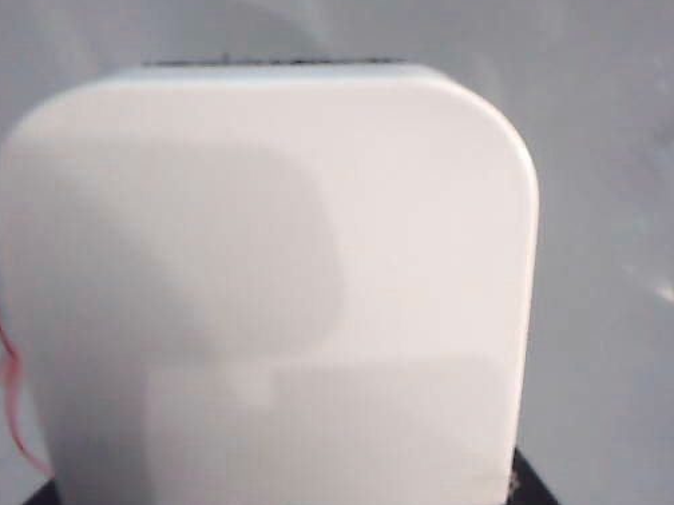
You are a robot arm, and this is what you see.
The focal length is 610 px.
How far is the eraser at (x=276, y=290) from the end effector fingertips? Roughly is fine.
About 0.03 metres
